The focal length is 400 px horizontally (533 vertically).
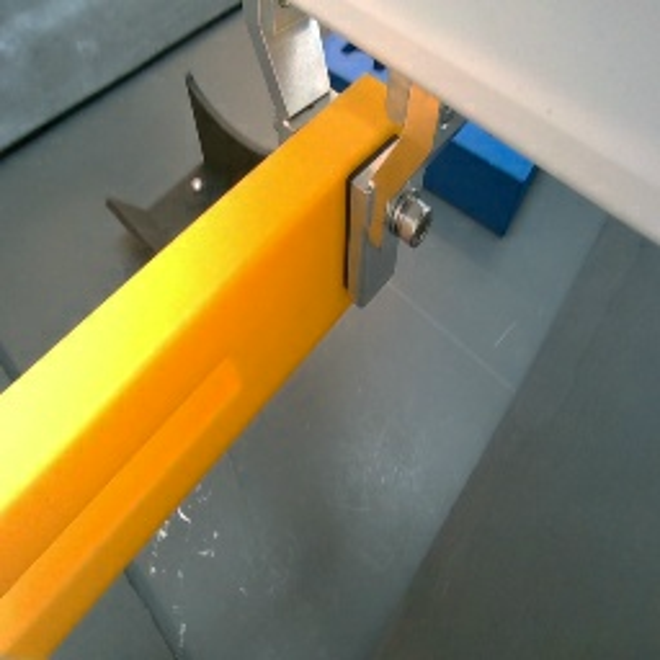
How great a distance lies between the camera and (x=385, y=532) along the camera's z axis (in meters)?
0.260

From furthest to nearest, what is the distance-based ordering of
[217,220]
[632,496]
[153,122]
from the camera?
[153,122]
[632,496]
[217,220]

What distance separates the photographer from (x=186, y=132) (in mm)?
434

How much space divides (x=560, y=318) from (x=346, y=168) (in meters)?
0.265

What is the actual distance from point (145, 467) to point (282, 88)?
0.106 metres

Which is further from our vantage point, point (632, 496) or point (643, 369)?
point (643, 369)

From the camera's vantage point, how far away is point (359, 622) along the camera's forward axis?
23.9 centimetres

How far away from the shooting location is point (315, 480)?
275 millimetres

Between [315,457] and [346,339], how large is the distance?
0.255 ft

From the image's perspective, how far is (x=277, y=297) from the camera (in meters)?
0.124

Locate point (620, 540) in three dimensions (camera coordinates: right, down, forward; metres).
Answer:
(0.136, 0.072, 0.182)

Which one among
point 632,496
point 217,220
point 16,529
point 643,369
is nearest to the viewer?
point 16,529

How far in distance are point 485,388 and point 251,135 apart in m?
0.304

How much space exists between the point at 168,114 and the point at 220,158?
123 millimetres

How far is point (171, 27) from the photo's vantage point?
0.494 m

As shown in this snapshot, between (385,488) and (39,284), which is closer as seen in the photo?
(385,488)

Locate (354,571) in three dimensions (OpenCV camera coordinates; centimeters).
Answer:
(2.0, 11.3, 25.1)

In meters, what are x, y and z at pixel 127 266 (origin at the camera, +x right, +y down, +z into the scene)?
(-0.174, -0.042, 0.357)

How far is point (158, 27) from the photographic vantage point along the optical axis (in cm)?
48.6

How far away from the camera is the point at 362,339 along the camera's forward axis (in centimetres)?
32.2

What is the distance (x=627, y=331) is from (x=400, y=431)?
0.157 m

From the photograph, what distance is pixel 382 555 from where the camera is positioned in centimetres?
25.4
